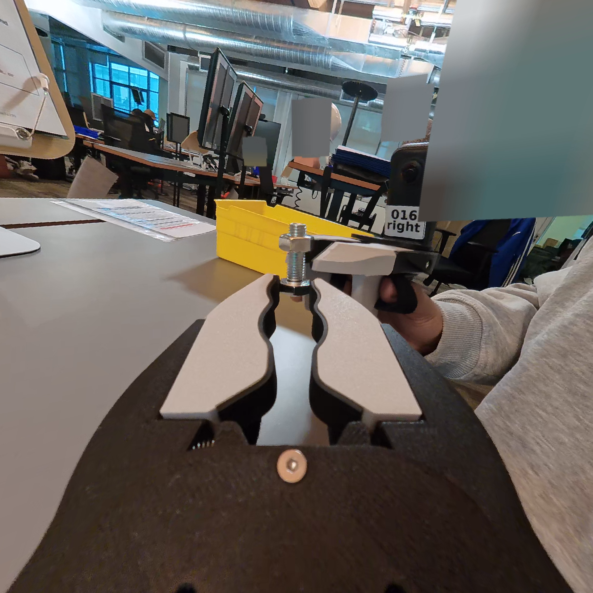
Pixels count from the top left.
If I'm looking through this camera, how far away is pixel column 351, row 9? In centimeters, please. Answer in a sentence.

The distance from the camera to pixel column 351, row 9 is 380.0 cm.

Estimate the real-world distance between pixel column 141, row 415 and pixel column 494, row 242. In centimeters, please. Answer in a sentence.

The actual distance between pixel column 141, row 415 and pixel column 494, row 242 is close to 262.1 cm.

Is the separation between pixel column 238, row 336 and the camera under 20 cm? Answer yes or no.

yes

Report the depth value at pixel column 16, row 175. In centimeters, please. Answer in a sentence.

Pixel column 16, row 175 appears at a camera distance of 328.4 cm.

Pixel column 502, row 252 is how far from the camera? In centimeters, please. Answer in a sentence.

From where the picture was taken, pixel column 502, row 252 is about 193.0 cm away.

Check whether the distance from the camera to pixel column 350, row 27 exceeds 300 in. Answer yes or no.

no

